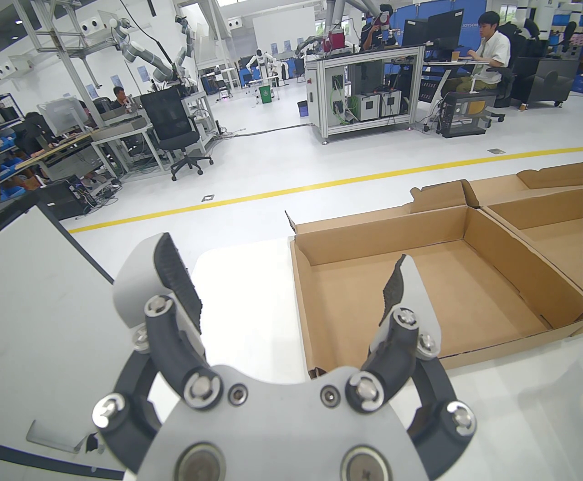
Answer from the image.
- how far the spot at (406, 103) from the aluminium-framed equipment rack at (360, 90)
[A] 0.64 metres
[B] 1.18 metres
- [A]
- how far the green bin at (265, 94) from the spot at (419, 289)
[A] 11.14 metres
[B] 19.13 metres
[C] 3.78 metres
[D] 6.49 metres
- [D]
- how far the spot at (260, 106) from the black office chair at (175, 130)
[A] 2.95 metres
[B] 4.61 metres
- [A]
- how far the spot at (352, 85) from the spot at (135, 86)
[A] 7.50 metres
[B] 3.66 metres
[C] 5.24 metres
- [B]
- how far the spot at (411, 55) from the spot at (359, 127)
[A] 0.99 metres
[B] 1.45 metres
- [A]
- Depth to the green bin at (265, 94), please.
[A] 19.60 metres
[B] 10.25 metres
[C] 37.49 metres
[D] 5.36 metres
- [D]
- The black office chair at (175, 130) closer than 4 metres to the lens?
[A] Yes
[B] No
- [A]
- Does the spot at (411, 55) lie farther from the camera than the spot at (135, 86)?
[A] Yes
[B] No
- [B]
